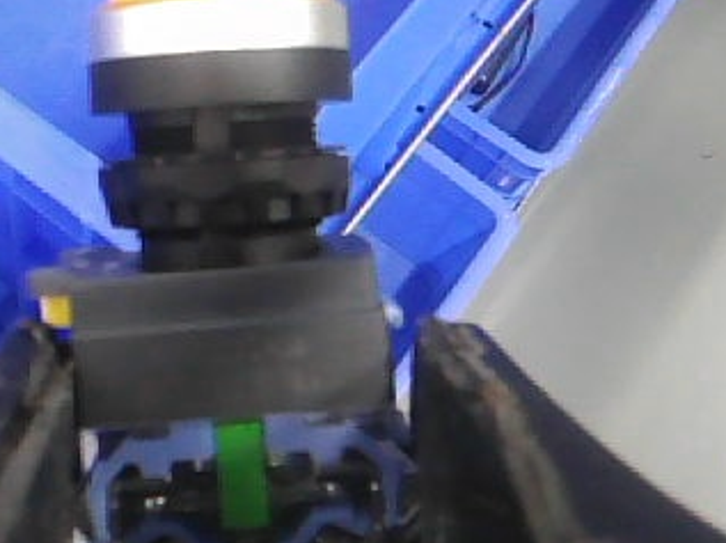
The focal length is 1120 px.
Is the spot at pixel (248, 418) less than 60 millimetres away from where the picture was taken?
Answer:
No
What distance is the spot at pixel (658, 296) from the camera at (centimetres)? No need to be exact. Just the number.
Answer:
137
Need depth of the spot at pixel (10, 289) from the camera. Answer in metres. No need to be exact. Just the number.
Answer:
0.39
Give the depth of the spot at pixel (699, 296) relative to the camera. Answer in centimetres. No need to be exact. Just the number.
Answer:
138
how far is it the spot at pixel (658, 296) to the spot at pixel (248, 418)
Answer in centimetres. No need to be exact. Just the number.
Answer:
130
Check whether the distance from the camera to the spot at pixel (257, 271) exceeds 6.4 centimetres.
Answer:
Yes
